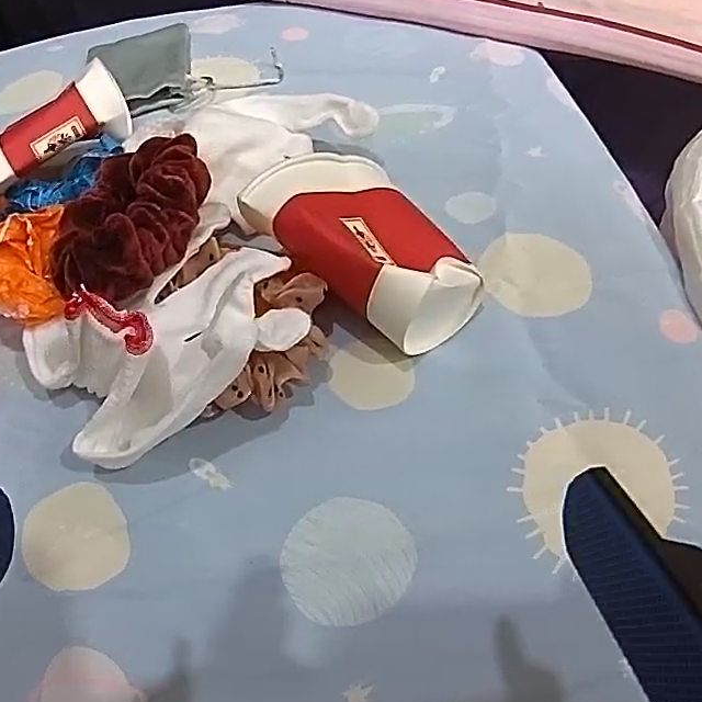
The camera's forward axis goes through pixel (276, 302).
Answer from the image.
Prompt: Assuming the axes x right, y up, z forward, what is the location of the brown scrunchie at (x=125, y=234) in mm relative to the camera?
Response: [-56, 16, 236]

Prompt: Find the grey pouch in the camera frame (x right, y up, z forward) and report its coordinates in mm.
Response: [-91, 146, 437]

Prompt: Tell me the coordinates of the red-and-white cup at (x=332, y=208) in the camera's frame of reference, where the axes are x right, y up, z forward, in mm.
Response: [20, 29, 272]

